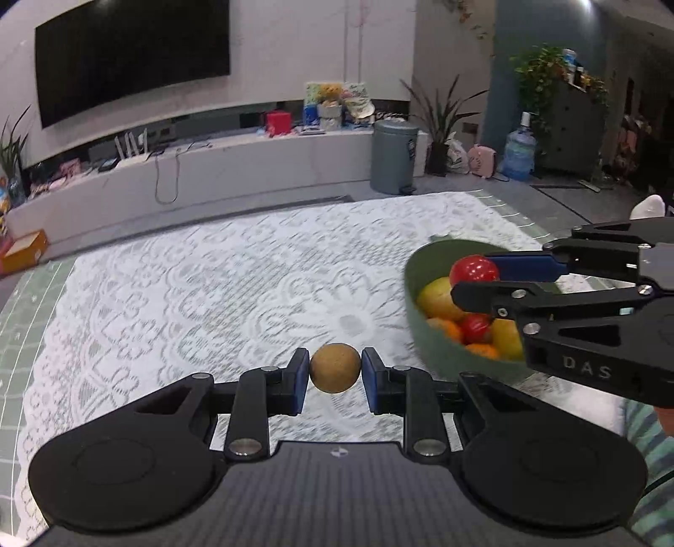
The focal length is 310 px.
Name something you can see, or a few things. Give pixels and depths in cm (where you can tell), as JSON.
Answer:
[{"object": "brown fruit", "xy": [335, 367], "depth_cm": 14.6}, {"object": "lace cloth", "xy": [202, 295]}, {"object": "green bowl", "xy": [438, 358], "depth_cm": 27.4}]

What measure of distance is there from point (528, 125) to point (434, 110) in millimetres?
892

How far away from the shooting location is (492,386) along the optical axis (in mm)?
85

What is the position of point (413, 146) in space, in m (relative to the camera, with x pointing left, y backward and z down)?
(-0.414, -1.594, -0.743)

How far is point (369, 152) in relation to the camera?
179.1 centimetres

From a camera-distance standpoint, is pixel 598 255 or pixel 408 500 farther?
pixel 598 255

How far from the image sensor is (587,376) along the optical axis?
0.080 m

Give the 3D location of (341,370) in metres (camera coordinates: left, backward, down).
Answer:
(-0.002, -0.146, 0.043)

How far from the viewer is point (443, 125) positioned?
1889 mm

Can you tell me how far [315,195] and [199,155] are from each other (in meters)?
0.685

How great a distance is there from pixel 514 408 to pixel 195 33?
1921 millimetres

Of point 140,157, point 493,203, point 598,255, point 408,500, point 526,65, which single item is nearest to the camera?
point 408,500

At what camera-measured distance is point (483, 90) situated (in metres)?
1.967

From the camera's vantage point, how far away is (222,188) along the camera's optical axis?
1.608 m

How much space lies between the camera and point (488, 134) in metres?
2.223

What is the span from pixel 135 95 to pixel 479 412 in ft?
6.637

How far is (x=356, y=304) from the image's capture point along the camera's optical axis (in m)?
0.399

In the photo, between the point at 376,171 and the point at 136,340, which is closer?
the point at 136,340
